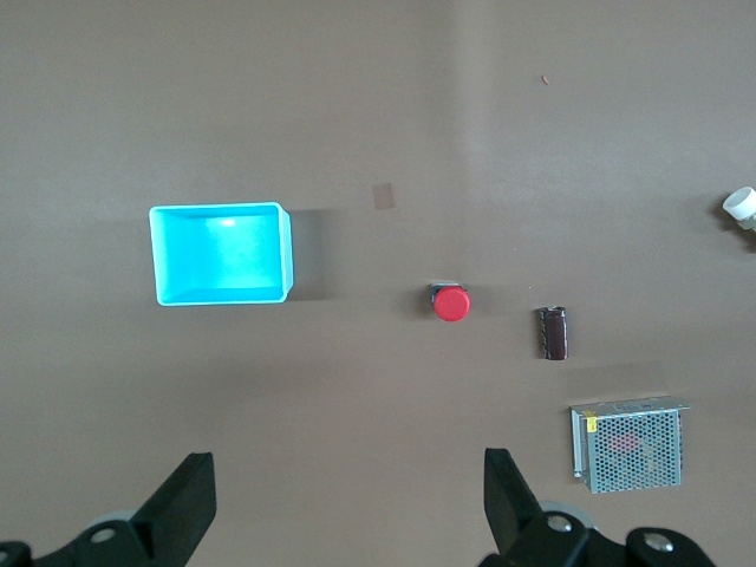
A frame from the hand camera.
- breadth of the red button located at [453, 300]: 4 cm.
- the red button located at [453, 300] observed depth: 49 cm.
